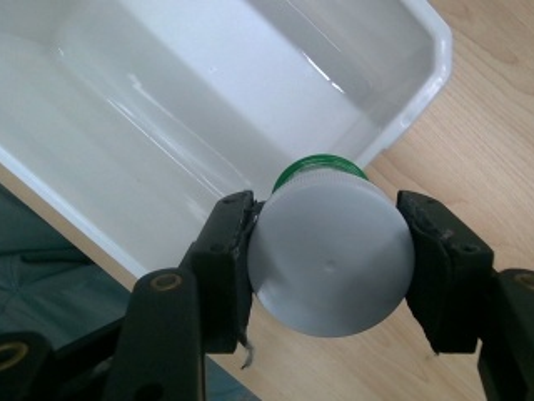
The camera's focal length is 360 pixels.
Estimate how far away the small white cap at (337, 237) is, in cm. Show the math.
Real size ~ 3.9 cm
Edge pixels: (306, 333), (358, 178)
Size in pixels = sqrt((358 - 306)**2 + (333 - 178)**2) = 163 px
Depth = focal length * real size / size in pixels = 360 * 3.9 / 163 = 8.6 cm
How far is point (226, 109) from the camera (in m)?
0.28
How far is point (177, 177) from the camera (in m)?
0.29
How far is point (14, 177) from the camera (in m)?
0.32
